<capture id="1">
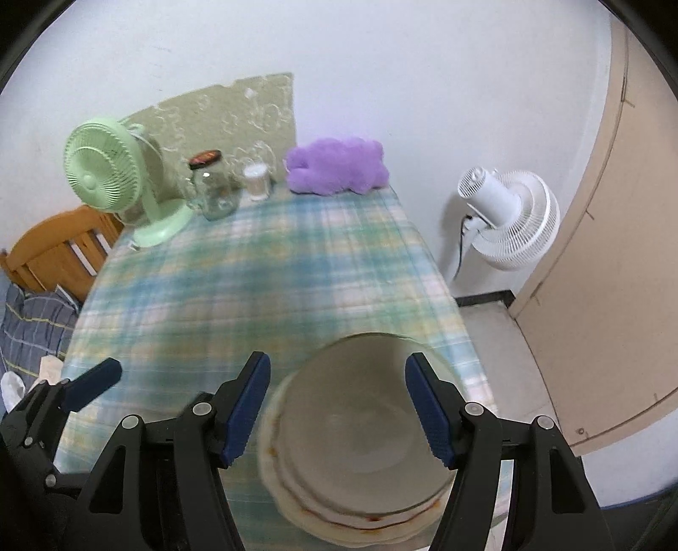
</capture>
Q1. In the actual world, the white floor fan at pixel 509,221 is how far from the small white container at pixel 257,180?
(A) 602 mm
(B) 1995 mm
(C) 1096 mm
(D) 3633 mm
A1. A

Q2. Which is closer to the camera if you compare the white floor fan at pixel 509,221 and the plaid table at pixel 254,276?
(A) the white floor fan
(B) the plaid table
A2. B

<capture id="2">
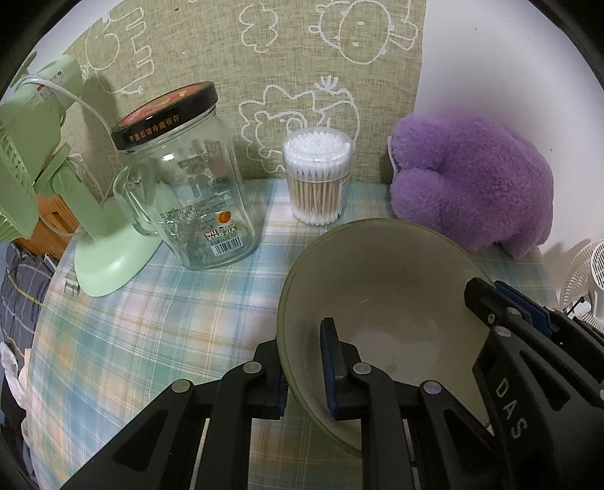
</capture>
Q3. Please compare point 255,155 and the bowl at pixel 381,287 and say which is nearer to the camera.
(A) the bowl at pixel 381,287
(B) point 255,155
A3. A

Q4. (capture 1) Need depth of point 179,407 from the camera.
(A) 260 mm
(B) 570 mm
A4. A

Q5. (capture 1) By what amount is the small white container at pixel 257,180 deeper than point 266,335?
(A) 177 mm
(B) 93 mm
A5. A

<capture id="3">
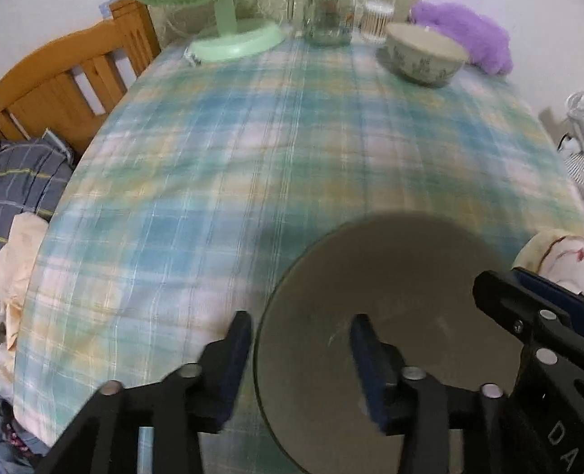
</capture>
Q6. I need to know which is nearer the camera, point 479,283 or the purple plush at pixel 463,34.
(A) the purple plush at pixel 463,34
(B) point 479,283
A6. B

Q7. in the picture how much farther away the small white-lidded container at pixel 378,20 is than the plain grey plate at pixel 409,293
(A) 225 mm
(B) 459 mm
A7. A

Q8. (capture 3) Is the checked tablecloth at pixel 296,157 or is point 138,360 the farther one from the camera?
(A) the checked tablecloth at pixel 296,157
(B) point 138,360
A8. A

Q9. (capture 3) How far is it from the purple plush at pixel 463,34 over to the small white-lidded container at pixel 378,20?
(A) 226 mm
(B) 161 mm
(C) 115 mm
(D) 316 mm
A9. B

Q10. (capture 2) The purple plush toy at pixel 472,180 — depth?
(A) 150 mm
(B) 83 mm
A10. A

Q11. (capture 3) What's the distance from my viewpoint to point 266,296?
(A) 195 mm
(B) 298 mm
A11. A

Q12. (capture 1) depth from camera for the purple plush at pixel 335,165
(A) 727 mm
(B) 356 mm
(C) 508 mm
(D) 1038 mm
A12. C

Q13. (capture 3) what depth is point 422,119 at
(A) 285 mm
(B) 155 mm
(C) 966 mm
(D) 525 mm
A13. A

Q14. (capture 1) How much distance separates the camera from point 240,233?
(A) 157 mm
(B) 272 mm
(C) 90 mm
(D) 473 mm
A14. D

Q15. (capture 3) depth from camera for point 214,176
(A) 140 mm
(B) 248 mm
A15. B

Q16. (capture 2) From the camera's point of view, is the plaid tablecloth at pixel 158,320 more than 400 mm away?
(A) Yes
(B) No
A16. B

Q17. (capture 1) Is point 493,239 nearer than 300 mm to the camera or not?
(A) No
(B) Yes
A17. A

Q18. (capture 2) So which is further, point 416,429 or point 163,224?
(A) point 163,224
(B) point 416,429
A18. A

